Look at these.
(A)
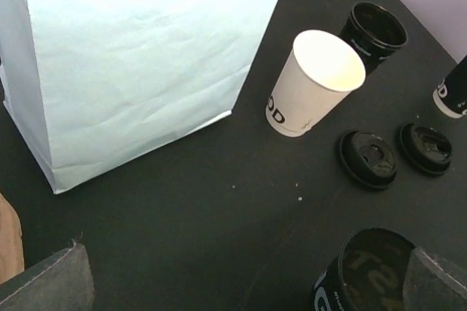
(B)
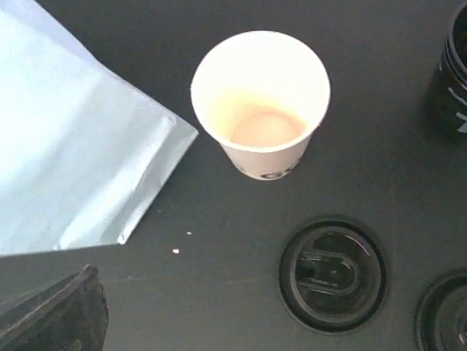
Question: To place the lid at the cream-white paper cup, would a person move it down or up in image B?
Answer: Up.

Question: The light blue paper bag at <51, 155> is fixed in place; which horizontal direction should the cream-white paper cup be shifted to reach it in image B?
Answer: Left.

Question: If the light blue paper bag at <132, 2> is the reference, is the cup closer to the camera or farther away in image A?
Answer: Farther.

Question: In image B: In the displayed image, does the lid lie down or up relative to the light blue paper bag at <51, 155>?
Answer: Down.

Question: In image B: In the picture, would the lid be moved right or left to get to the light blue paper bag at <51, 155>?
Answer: Left.

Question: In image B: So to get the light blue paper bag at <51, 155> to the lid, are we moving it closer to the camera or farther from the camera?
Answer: Farther.

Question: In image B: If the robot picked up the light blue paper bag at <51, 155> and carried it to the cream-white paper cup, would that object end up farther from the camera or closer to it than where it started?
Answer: Farther.

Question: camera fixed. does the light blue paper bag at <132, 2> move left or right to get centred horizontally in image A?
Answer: Right.

